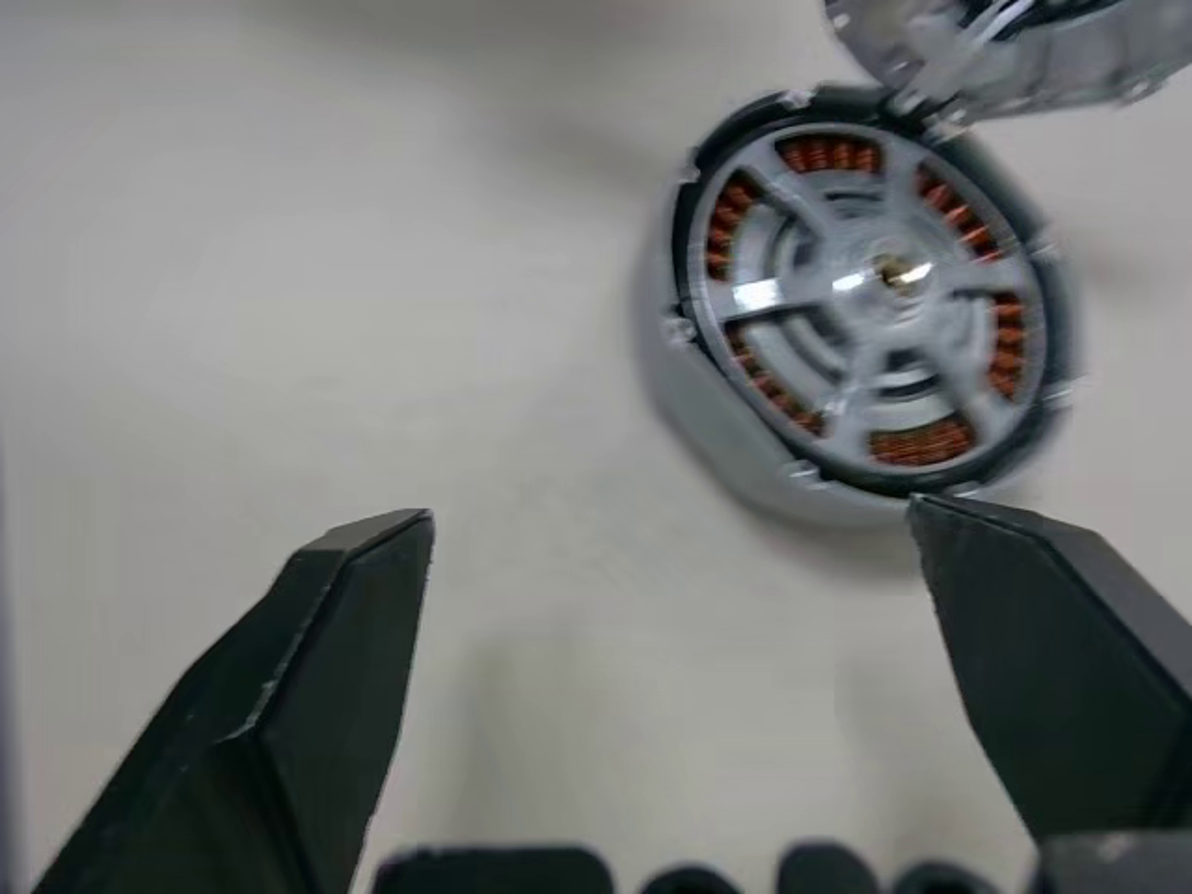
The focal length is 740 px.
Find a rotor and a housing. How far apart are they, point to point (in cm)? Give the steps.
Rotor: pixel (859, 297), depth ≈ 15.2 cm
Housing: pixel (716, 436), depth ≈ 14.8 cm
Offset in the image plane ≈ 4.2 cm
Depth offset = 15.2 − 14.8 = 0.4 cm
Straight-line distance = √(offset in the image plane² + depth offset²) = √(4.2² + 0.4²) = 4.2 cm
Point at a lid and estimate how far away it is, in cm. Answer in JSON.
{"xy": [969, 49], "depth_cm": 15.0}
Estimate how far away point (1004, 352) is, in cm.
15.7
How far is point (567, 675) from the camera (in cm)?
14.1
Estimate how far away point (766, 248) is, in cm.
15.4
